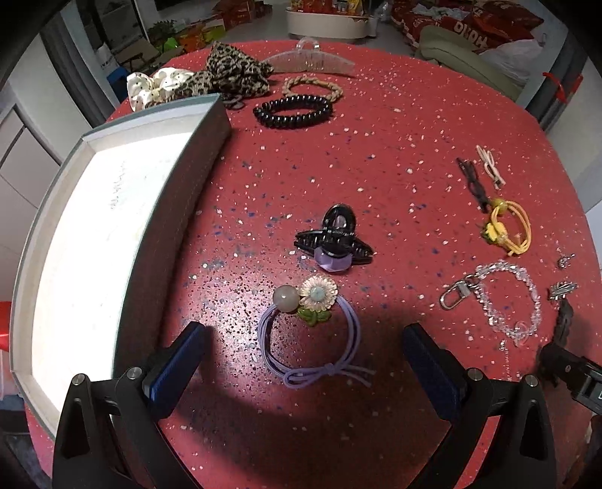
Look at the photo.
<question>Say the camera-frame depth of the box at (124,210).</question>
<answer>approx. 5.4 in</answer>
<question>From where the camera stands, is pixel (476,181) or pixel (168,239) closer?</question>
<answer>pixel (168,239)</answer>
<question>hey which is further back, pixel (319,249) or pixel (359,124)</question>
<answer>pixel (359,124)</answer>
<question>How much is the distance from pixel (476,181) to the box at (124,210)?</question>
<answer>approx. 11.3 in</answer>
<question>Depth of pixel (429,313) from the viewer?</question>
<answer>approx. 4.5 in</answer>
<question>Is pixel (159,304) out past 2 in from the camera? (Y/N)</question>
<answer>Y</answer>
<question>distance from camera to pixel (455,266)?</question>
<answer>approx. 4.9 in</answer>
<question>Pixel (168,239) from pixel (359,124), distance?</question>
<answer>approx. 6.7 in</answer>
